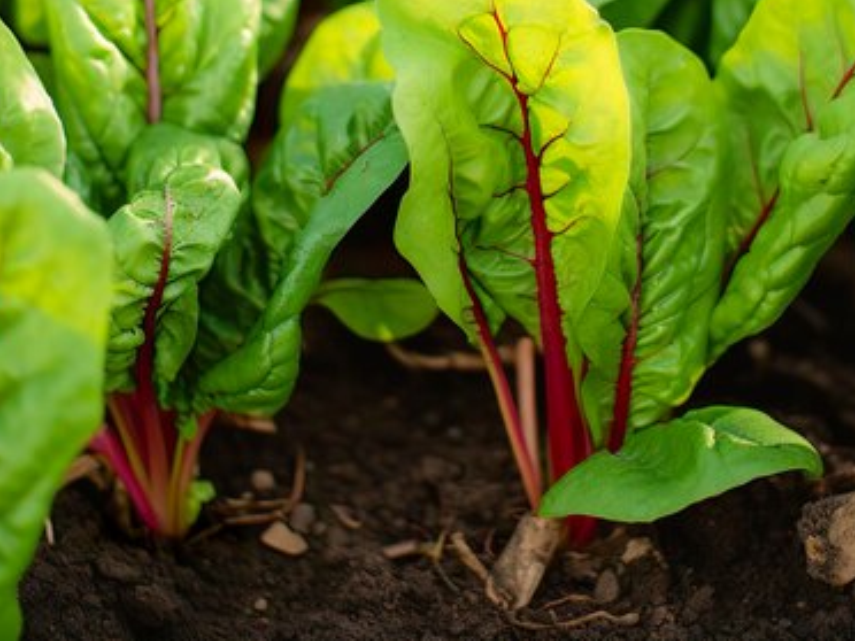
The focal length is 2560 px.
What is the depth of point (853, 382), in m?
0.737
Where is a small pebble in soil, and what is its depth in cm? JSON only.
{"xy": [846, 536], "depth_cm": 64.8}
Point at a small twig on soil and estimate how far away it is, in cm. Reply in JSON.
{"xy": [444, 359], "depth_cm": 75.5}
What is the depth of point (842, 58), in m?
0.648
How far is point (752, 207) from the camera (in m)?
0.671
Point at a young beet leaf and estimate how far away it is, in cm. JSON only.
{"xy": [506, 141], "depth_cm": 63.5}
